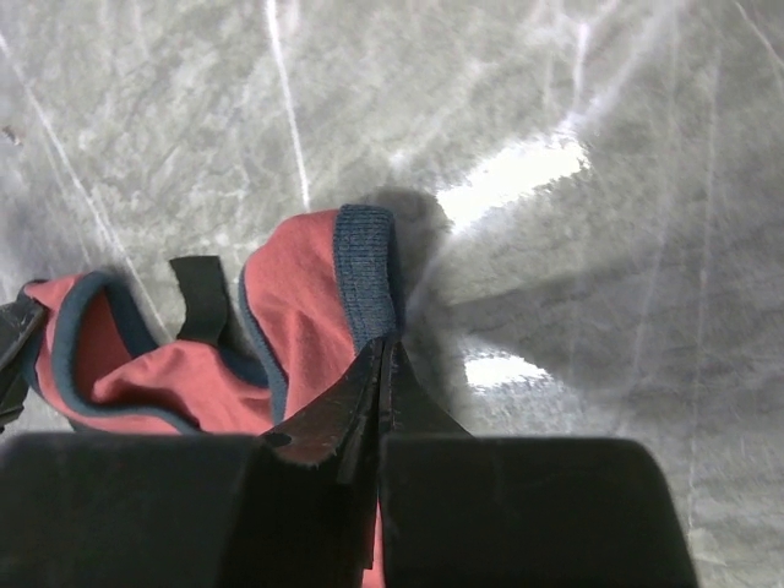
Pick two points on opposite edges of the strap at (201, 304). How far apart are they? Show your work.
Real span ≈ 4.0 cm
Opposite edges: (196, 256), (205, 342)
Apparent span = sqrt((205 - 196)^2 + (342 - 256)^2) = 86 px
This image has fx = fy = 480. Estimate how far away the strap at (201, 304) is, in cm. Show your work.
Distance from the camera = focal length * real span / apparent span = 480 * 4.0 / 86 = 22.3 cm
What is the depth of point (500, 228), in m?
0.136
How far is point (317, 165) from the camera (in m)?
0.167
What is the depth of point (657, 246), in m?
0.115
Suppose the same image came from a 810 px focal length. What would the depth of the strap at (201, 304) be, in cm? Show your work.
Distance from the camera = focal length * real span / apparent span = 810 * 4.0 / 86 = 37.7 cm
